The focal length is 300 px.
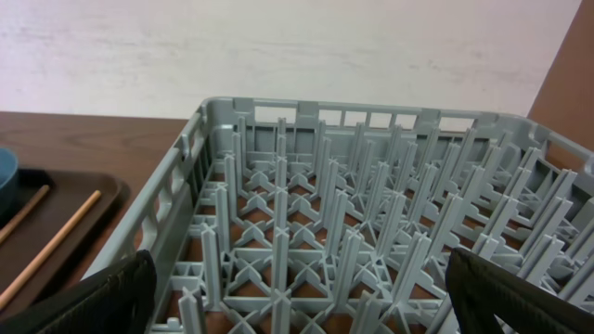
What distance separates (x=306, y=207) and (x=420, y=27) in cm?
40.2

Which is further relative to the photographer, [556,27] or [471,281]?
[556,27]

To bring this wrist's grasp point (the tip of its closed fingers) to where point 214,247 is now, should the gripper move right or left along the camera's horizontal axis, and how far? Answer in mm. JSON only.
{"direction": "left", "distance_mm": 58}

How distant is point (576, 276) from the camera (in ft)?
0.87

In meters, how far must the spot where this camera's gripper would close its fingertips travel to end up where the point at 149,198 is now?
0.18

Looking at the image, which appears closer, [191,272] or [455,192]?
[191,272]

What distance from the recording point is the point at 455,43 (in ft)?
1.80

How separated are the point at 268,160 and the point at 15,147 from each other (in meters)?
0.40

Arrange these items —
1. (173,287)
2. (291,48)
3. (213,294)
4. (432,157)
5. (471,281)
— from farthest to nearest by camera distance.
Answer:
1. (291,48)
2. (432,157)
3. (173,287)
4. (213,294)
5. (471,281)

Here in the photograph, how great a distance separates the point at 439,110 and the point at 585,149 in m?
0.18

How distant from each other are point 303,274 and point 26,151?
1.554ft

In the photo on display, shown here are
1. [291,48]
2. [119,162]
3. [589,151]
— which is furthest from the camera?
[291,48]

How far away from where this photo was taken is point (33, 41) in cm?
51.9

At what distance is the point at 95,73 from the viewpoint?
55.0cm

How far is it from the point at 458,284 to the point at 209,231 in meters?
0.17

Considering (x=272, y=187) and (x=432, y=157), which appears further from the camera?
(x=432, y=157)

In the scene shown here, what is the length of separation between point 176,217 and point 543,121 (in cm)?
71.7

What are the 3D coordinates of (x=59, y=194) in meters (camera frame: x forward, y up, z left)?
(0.371, -0.036, 0.291)

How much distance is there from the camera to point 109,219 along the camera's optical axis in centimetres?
34.8

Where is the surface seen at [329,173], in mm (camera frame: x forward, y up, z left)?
(316, -8, -37)

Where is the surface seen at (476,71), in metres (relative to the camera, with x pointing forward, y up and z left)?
(0.578, 0.181, -0.353)

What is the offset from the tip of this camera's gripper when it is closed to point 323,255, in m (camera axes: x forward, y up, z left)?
(0.208, -0.056, -0.030)

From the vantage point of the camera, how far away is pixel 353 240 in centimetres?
22.2

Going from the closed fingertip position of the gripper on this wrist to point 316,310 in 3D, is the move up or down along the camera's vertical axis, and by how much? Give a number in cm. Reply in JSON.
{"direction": "down", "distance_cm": 9.0}

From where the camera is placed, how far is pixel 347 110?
0.45 m

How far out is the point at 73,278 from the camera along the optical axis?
278 millimetres

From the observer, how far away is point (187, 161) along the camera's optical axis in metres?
0.33
